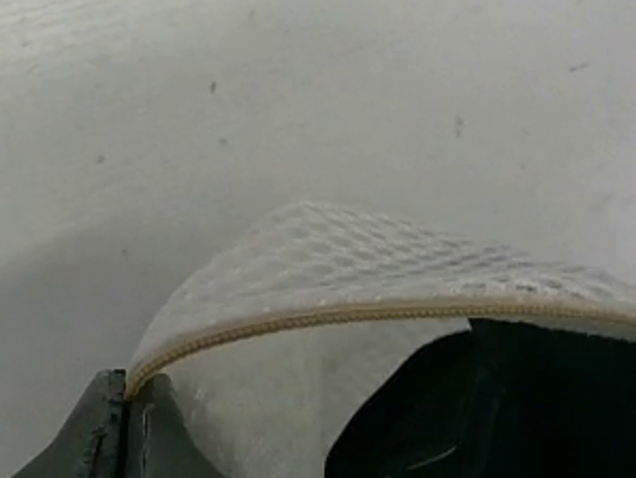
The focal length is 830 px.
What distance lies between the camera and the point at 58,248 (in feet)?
0.81

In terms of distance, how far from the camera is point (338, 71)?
0.952ft

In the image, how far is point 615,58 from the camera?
1.171 ft

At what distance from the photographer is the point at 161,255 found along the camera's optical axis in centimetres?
26.6

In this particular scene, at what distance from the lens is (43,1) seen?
23.5 cm

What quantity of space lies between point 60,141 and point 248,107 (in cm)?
6.4

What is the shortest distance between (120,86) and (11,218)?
0.173 ft

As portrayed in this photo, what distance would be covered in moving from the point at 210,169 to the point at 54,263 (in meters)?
0.06

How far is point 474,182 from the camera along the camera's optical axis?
327mm

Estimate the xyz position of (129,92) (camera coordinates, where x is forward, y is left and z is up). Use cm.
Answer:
(25.3, 5.9, 4.5)

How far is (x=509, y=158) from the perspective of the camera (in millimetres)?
334

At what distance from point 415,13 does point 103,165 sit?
0.414ft

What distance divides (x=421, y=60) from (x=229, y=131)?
80 millimetres

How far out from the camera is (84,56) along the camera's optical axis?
24.4 centimetres

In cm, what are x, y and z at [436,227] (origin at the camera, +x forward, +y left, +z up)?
(32.1, -4.3, 0.4)

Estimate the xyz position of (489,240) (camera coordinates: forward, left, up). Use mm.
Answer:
(335, -65, 0)

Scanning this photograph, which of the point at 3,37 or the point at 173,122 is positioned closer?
the point at 3,37

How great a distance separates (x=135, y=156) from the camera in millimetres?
256

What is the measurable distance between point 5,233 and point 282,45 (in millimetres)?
110
